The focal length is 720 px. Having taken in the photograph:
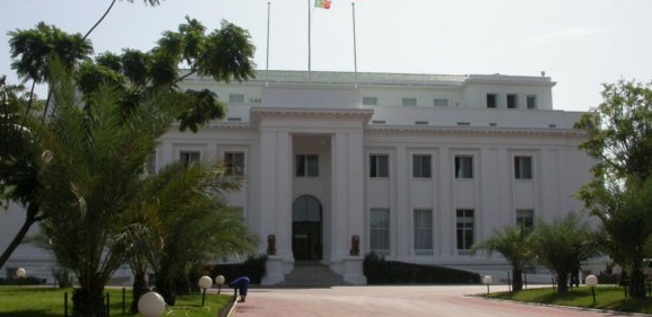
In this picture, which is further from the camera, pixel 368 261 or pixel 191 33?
pixel 368 261

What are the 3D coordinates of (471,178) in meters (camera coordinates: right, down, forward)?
(9.17, 1.28, 45.13)

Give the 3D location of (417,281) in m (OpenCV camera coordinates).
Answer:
(5.03, 6.77, 39.38)

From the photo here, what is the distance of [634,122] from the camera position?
3319cm

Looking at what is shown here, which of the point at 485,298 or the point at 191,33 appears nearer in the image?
the point at 191,33

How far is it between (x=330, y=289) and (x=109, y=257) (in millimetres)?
22130

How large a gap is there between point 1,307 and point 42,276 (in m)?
24.1

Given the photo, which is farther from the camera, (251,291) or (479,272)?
(479,272)

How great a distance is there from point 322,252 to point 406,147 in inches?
329

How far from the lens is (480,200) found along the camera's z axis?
1759 inches

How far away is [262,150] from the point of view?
40.9 m

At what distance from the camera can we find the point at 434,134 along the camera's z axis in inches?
1763

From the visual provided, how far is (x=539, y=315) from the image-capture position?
1917 cm

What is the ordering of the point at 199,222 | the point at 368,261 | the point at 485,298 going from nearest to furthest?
the point at 199,222 < the point at 485,298 < the point at 368,261

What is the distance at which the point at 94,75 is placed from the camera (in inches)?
694

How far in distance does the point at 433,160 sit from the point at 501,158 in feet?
14.2

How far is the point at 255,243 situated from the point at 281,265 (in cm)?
1499

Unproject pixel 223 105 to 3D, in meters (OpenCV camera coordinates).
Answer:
(-2.95, -1.52, 20.52)

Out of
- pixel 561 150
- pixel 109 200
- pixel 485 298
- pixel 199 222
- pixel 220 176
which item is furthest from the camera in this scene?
pixel 561 150

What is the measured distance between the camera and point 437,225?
4408 centimetres

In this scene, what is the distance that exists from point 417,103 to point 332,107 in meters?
11.9

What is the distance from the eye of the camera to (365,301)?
24.4 metres

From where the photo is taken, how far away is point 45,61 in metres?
17.6
